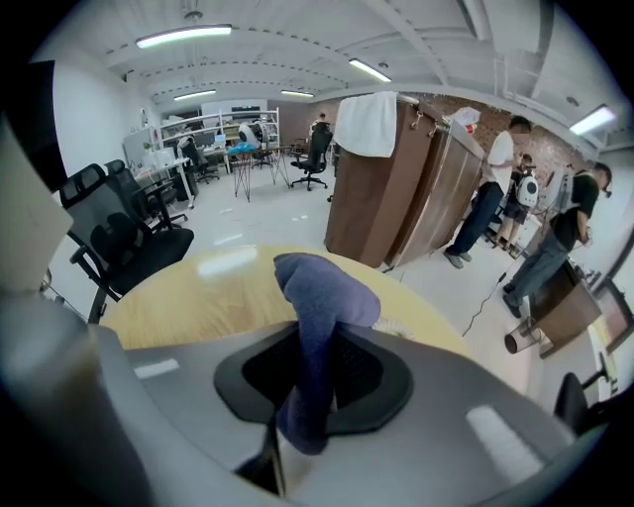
In camera coordinates, the point at [261, 201] has a depth of 2.11 meters.
Of the pair the point at [322, 355] and the point at [251, 140], the one farther out is the point at [251, 140].
Measured from the camera, the closer of the point at [272, 231] and the point at [423, 263] is the point at [423, 263].
The point at [228, 244] has a depth from the camera of 1.37 meters.
Measured from the camera, the point at [197, 142] is 2.83 meters away.
The vector from the point at [322, 355] to the point at [423, 263] has a length of 1.49 meters.
